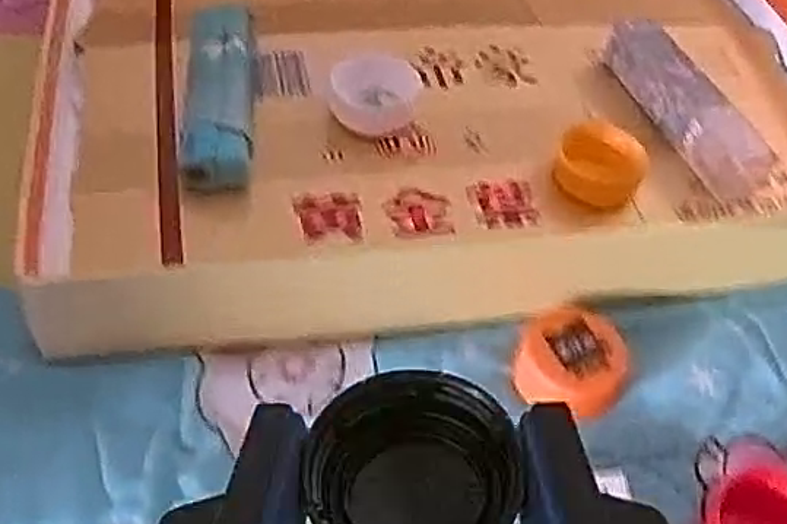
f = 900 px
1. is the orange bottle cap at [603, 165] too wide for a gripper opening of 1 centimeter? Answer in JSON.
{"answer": true}
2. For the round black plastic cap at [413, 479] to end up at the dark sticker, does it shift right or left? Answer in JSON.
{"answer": "right"}
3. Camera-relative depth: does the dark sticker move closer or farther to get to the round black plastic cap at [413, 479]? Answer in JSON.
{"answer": "closer"}
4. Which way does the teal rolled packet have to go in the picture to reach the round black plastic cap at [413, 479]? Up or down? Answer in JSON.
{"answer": "down"}
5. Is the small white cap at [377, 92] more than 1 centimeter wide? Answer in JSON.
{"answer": true}
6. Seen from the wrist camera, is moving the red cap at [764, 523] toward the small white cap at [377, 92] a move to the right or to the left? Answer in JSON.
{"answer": "left"}
